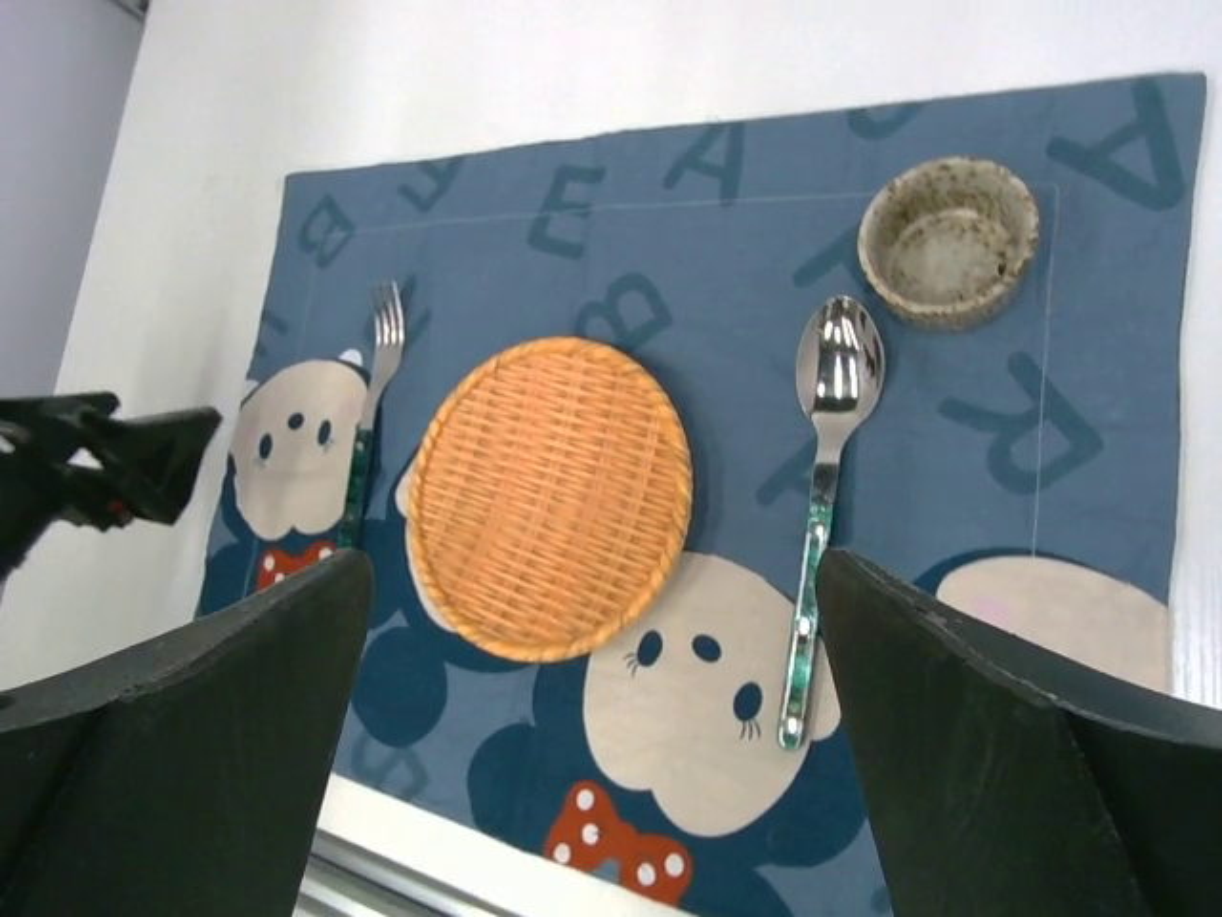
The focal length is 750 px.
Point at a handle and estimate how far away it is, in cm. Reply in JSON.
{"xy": [804, 635], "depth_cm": 35.0}
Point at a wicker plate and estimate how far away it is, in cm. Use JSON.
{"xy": [548, 491], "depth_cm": 42.5}
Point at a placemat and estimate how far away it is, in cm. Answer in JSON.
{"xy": [684, 247], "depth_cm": 42.2}
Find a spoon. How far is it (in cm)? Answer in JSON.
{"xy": [842, 363], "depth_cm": 35.0}
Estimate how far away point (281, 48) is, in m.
0.634
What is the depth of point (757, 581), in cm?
36.8
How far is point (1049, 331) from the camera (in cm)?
33.1
